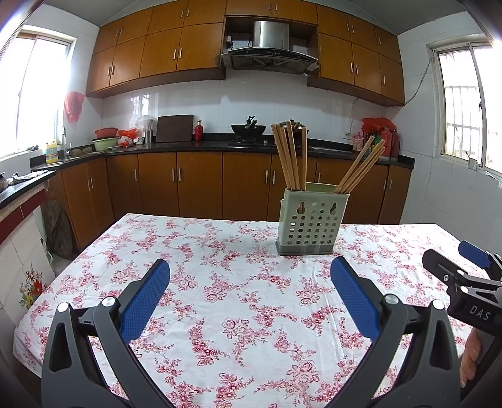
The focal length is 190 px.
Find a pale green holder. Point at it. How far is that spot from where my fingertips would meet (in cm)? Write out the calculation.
Where the fingertips would meet: pixel (250, 254), depth ≈ 13.1 cm
Pale green holder: pixel (311, 218), depth ≈ 36.1 cm
Forward = object depth − fingertip depth = 36.1 − 13.1 = 23.0 cm
Right of the fingertips ≈ 11.7 cm
Down from the fingertips ≈ -0.6 cm
Straight-line distance = √(forward² + right² + down²) = √(23.0² + 11.7² + (-0.6)²) = 25.8 cm
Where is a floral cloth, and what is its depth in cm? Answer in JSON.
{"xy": [246, 326], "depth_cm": 22.2}
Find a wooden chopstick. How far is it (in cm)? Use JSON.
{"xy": [274, 129], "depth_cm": 27.1}
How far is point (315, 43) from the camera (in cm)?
134.2
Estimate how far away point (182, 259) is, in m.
0.351
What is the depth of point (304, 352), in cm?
18.0
